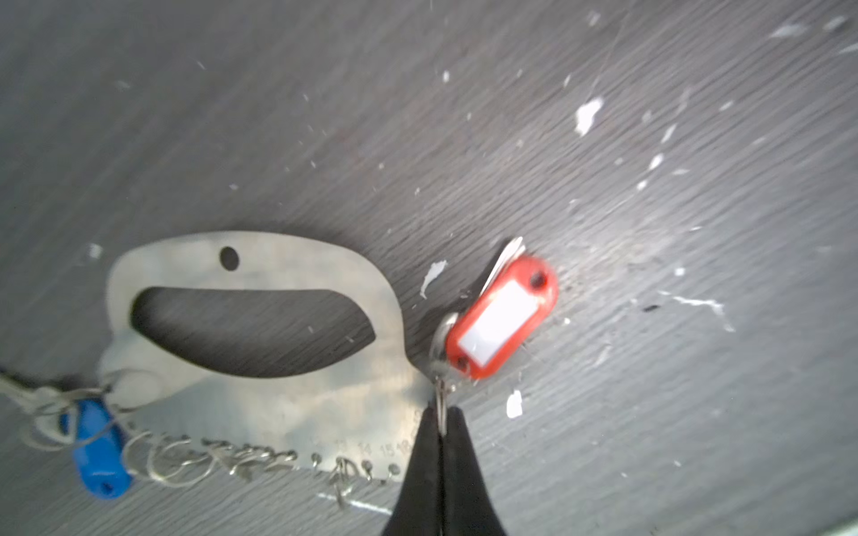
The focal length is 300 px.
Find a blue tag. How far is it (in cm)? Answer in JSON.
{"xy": [103, 473], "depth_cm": 12.6}
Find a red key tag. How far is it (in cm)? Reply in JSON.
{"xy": [516, 302], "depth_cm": 10.9}
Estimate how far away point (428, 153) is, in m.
0.107
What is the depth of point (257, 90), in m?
0.106
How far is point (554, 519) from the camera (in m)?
0.132
